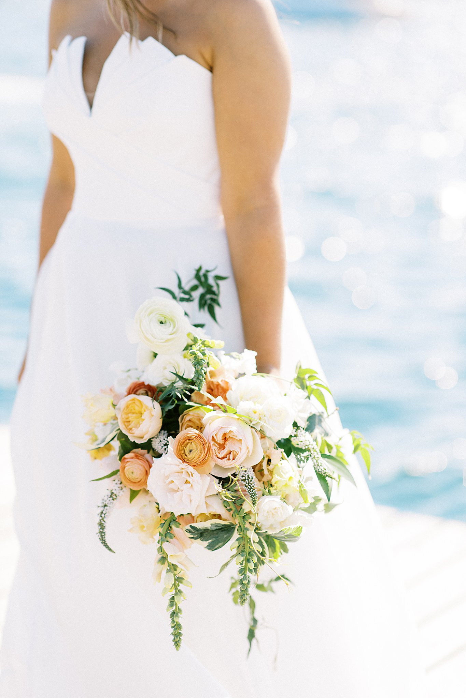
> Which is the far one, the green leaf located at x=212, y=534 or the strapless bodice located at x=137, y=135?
strapless bodice
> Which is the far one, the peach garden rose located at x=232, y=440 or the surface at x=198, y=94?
surface at x=198, y=94
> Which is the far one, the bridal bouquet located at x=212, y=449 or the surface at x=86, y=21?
surface at x=86, y=21
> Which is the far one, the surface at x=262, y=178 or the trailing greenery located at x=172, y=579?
surface at x=262, y=178
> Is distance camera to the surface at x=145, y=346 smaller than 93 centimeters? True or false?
false
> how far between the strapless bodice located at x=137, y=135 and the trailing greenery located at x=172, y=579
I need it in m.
0.73
